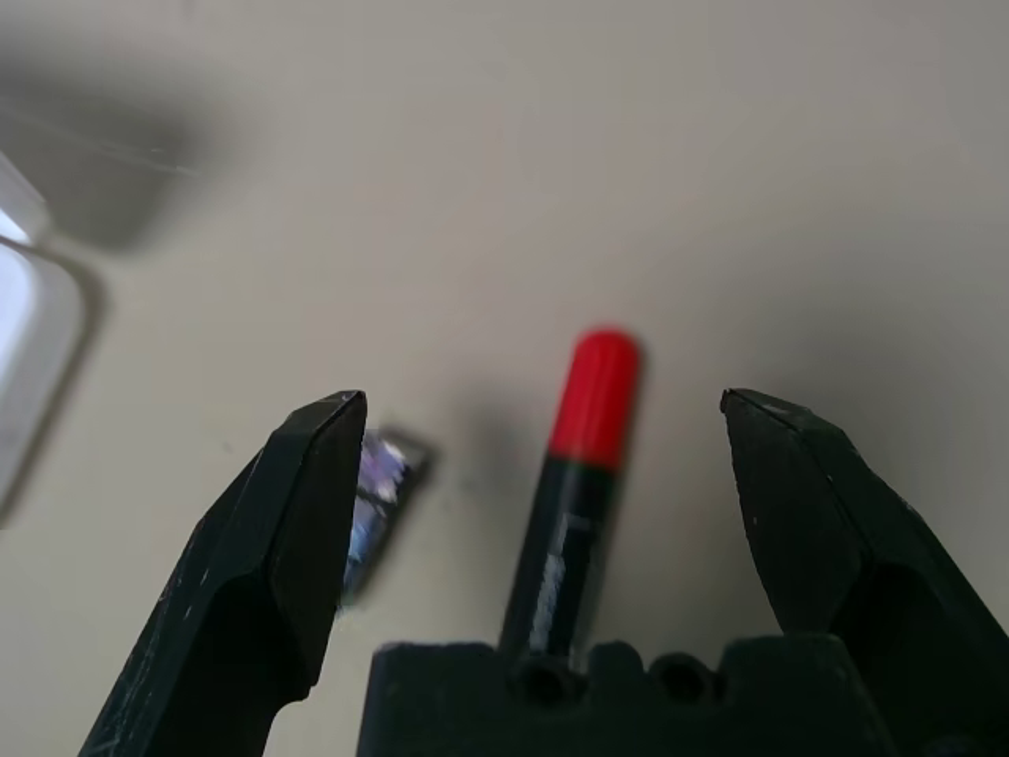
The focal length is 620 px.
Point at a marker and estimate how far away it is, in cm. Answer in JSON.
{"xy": [584, 461], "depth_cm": 14.9}
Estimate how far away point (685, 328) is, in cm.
15.8
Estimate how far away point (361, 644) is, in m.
0.156
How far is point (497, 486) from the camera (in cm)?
15.8
